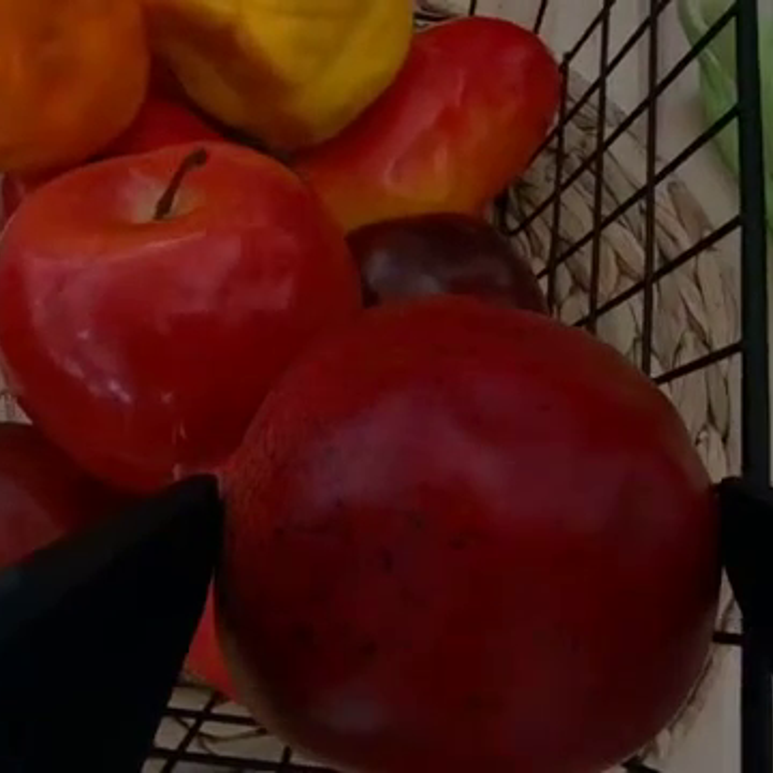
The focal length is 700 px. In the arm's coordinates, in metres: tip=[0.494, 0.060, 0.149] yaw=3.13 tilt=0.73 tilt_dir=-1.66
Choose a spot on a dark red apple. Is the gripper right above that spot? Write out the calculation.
Dark red apple: at (464, 546)
Going straight down, the gripper lands at: (481, 514)
Error right in the image: about -0.006 m
Error up in the image: about -0.009 m
Image right, in the arm's axes = (cos(yaw), sin(yaw)) = (cos(3.13), sin(3.13)) = (-1.000, 0.012)
Image up, in the arm's axes = (-sin(yaw), cos(yaw)) = (-0.012, -1.000)
Move = error right * image right + error up * image up = -0.006 * (-1.000, 0.012) + (-0.009) * (-0.012, -1.000) = (0.006, 0.009) m
Goal = tip + move = (0.494, 0.060) + (0.006, 0.009) = (0.500, 0.069) m
Length of the move = sqrt(0.006^2 + 0.009^2) = 0.011 m
Lined up (within 0.02 m)? 0.011 < 0.02, so yes
